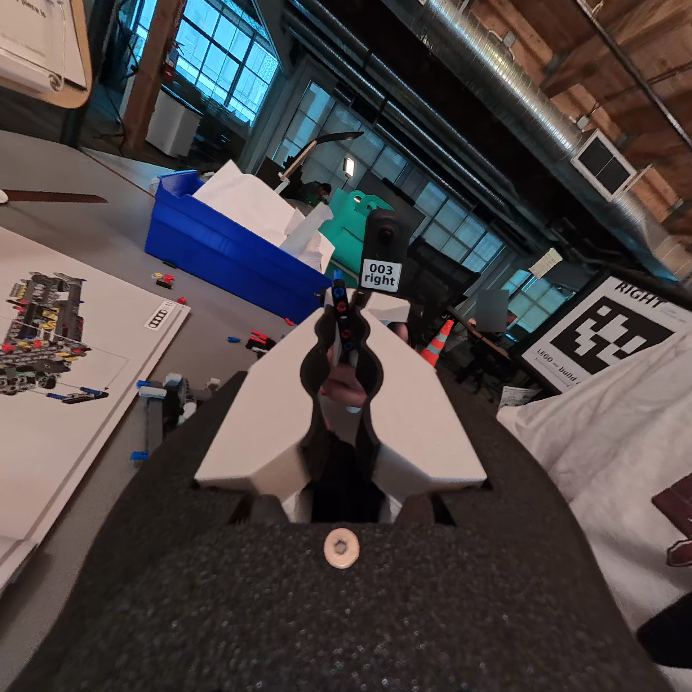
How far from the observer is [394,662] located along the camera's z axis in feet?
0.126

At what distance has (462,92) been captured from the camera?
402.7 centimetres

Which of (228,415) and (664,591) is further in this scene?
(664,591)

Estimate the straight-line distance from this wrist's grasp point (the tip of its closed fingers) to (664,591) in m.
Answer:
0.321

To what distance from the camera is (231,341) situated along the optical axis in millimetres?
350

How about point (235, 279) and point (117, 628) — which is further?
point (235, 279)

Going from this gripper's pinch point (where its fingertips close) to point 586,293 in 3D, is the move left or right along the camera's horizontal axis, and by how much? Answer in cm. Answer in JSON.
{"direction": "right", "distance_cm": 58.3}

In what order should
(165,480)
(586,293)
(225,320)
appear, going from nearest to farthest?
(165,480) < (225,320) < (586,293)

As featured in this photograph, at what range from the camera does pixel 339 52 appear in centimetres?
471.3

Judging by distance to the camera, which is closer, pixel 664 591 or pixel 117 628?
pixel 117 628

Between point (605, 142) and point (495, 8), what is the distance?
1.777 meters

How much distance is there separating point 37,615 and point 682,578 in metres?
0.392

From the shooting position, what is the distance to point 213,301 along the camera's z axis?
0.403m

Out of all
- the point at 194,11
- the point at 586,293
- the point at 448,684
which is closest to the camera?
the point at 448,684

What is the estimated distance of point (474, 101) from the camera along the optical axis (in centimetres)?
404.8

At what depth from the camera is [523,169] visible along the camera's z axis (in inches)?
174.98

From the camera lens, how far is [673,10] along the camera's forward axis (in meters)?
1.926

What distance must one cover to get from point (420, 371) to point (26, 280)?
334 millimetres

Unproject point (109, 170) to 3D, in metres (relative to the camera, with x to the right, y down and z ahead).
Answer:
(-0.457, -0.339, 0.562)

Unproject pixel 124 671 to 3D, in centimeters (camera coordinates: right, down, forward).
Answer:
(-2.9, 4.2, 3.8)

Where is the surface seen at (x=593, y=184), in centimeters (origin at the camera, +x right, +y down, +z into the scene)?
(260.1, -169.9, 305.2)

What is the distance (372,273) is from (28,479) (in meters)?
0.284

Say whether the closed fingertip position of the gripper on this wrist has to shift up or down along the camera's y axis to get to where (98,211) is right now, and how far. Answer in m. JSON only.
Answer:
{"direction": "up", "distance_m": 0.176}

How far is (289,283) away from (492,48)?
12.200ft

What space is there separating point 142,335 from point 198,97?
6.639 m

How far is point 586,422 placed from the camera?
336 millimetres

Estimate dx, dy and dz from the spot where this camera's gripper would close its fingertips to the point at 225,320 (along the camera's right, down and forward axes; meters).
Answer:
(-0.159, -0.019, 0.229)
